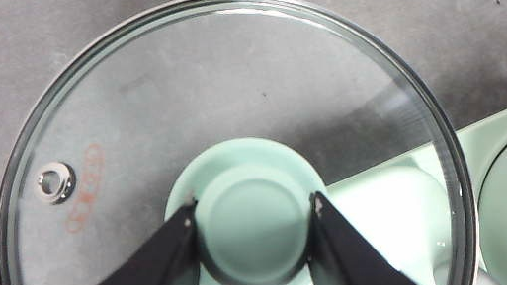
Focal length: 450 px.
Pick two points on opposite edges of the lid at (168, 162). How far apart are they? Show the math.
True span ≈ 15.5 cm
Endpoints: (9, 162), (464, 162)
Span in the image = 464 − 9 = 455 px
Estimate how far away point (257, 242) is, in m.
0.10
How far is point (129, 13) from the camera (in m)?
0.37
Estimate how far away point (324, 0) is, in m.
0.39
